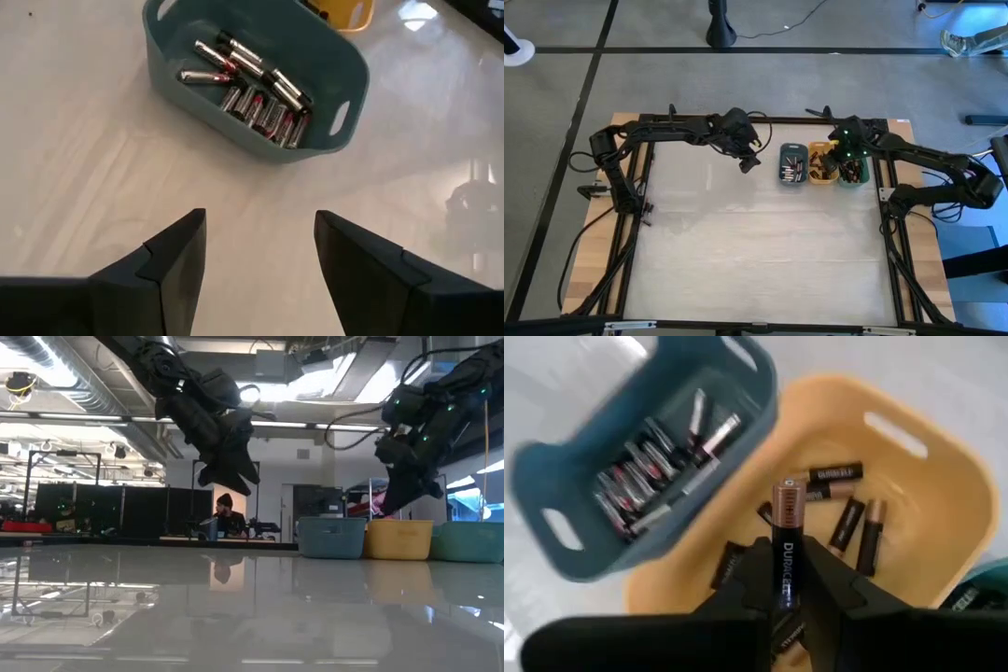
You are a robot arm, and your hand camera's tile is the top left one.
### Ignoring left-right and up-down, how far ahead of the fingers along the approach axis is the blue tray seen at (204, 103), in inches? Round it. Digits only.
4

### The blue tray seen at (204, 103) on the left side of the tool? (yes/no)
Yes.

